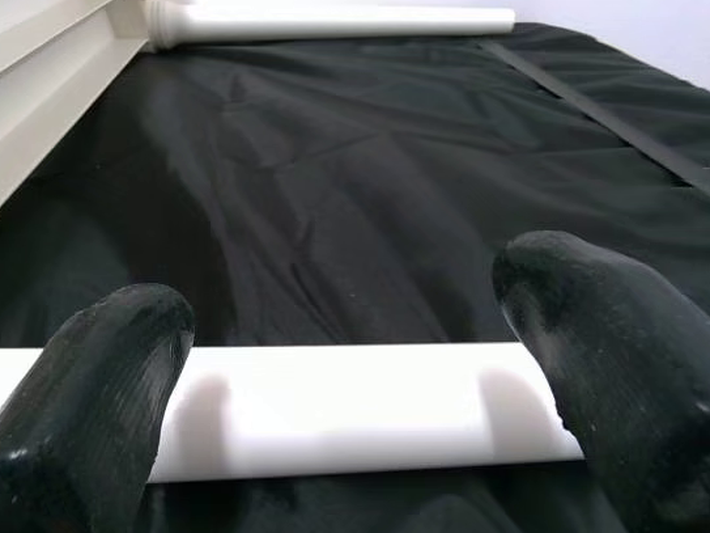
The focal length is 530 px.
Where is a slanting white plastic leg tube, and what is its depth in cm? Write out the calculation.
Location: (177, 25)
Edges: (151, 24), (513, 24)
Apparent size = 513 - 151 = 362 px
Actual size ≈ 38.3 cm
Distance = focal length · actual size / apparent size = 530 · 38.3 / 362 = 56.1 cm
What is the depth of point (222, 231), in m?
0.265
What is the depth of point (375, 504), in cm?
14.3
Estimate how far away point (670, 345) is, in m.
0.061
